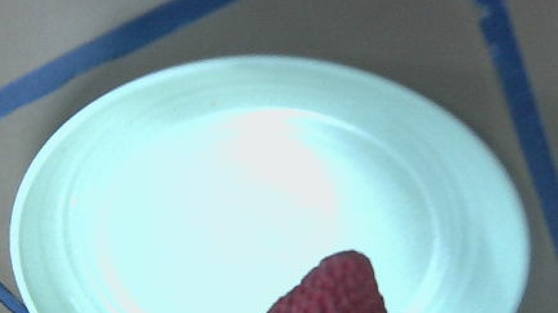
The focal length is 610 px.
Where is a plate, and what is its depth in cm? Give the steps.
Pixel: (188, 195)
Endpoints: (11, 246), (518, 200)
Span in the image = √((518 − 11)² + (246 − 200)²) = 509 px
Real span ≈ 18.5 cm
Depth = focal length × real span ÷ span in the image = 610 × 18.5 ÷ 509 = 22.2 cm
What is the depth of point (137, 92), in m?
0.189
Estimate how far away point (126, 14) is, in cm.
19.8
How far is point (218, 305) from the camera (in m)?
0.269
